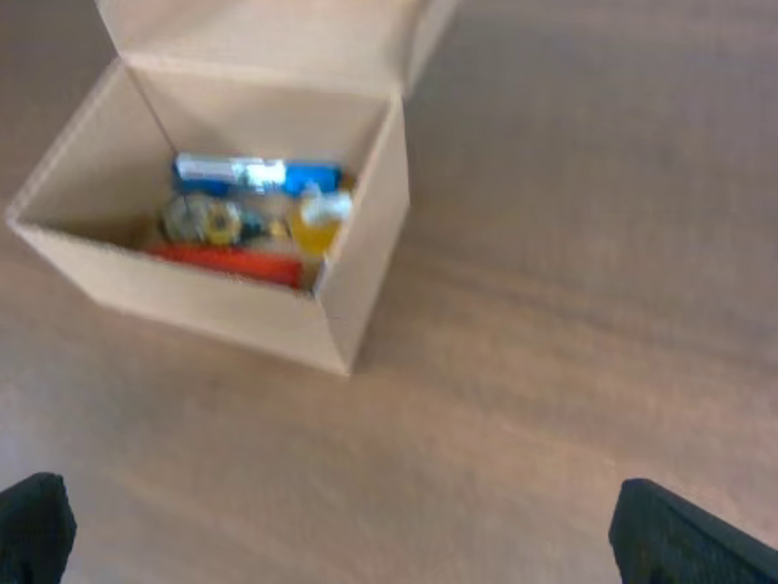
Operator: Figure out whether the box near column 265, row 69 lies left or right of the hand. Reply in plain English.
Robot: The box near column 265, row 69 is positioned to the gripper's left.
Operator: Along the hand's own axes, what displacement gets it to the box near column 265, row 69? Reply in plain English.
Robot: It's 5.0 centimeters to the left, 5.3 centimeters up and 29.8 centimeters forward.
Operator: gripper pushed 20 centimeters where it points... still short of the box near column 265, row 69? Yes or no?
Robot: yes
